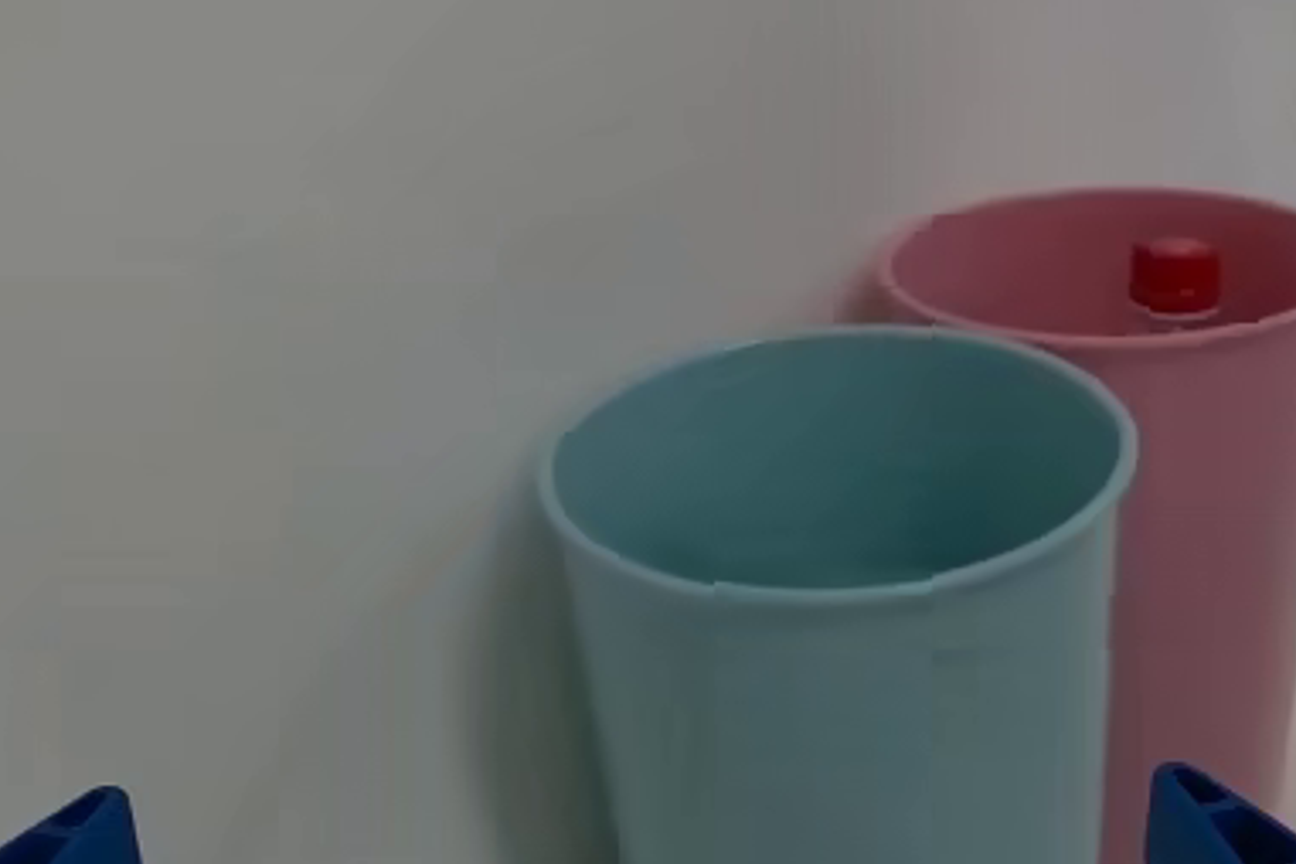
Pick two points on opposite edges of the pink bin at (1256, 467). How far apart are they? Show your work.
True size ≈ 21.9 cm
Opposite edges: (1060, 191), (1292, 694)
Size in the image = sqrt((1292 - 1060)^2 + (694 - 191)^2) = 554 px
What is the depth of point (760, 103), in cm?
46.2
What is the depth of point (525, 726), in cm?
45.1
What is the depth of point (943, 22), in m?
0.526
